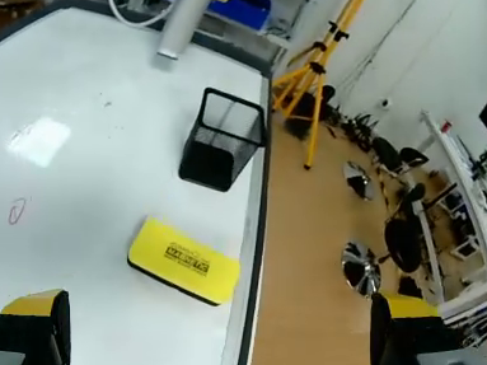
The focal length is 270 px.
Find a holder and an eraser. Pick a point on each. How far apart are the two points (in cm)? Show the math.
Holder: at (223, 139), depth ≈ 28.6 cm
Eraser: at (185, 262), depth ≈ 25.0 cm
Offset across the image ≈ 12.9 cm
Depth offset = 28.6 - 25.0 = 3.6 cm
Distance = √(offset across the image² + depth offset²) = √(12.9² + 3.6²) = 13.4 cm
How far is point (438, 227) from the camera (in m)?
2.193
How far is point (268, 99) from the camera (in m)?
0.560
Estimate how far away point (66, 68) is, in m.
0.389
